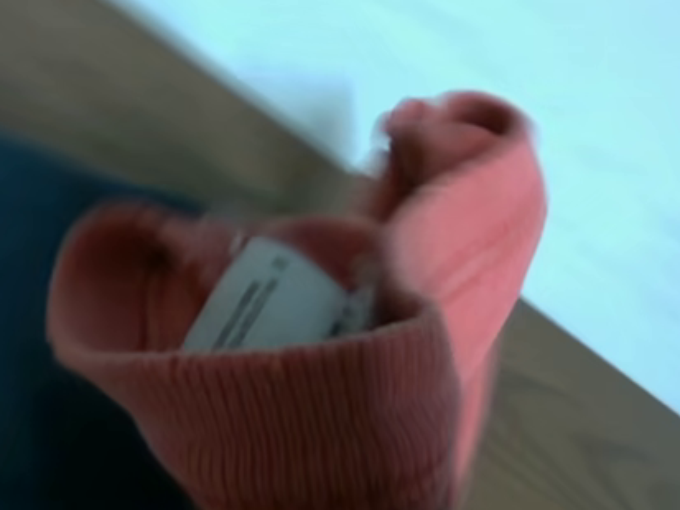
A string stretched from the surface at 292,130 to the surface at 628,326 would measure 0.334 m.
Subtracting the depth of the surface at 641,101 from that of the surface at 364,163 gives 0.108 m.
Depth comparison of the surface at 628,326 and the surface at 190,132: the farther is the surface at 628,326.
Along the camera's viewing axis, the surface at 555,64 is 0.333 m out.
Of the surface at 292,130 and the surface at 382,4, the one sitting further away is the surface at 292,130.
